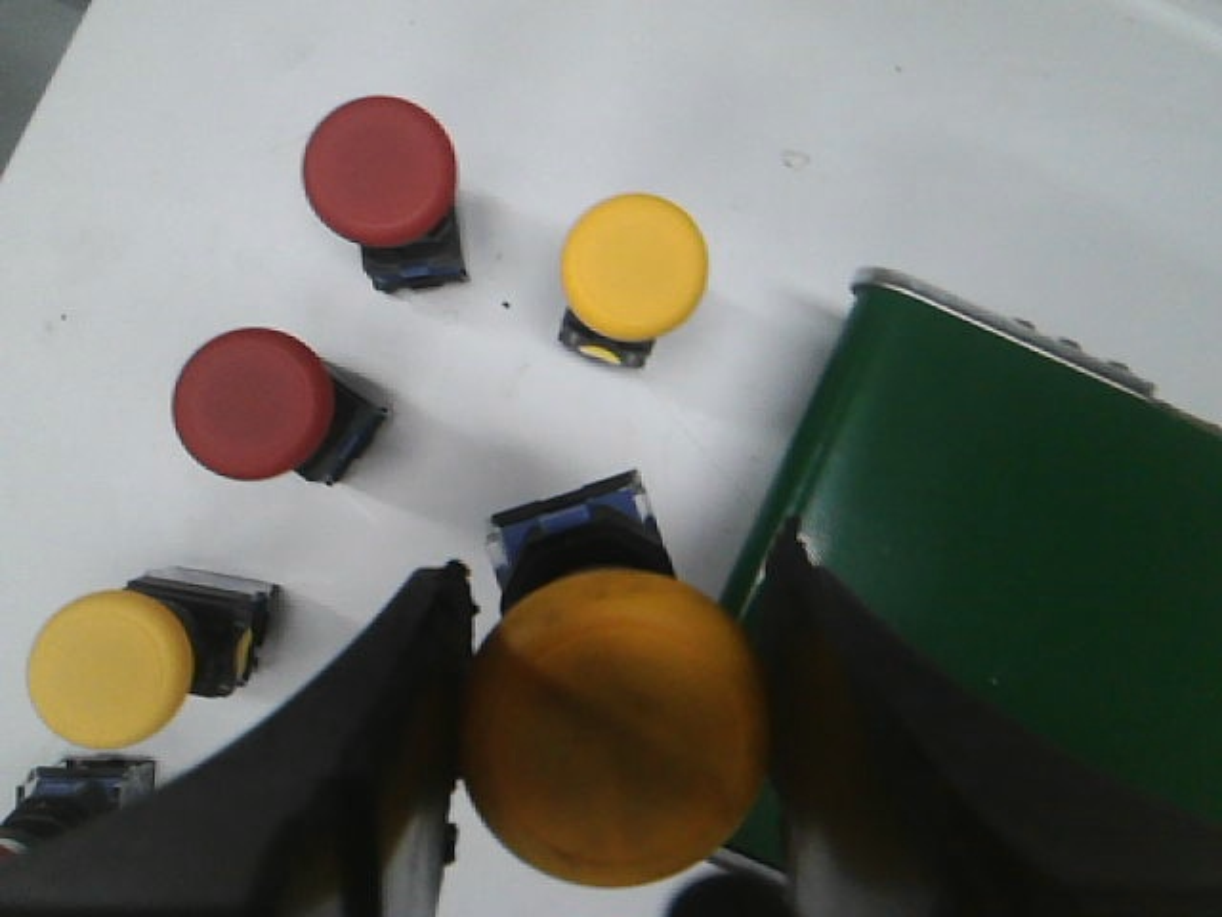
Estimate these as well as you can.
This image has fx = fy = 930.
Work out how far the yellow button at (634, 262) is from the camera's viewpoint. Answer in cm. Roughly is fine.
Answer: About 24 cm from the camera.
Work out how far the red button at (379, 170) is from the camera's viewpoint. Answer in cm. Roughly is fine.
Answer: About 24 cm from the camera.
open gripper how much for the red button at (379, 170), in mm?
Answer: About 37 mm.
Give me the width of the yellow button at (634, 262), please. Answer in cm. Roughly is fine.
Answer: roughly 4 cm
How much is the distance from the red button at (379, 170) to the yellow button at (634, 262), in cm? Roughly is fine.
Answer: Best guess: 7 cm.
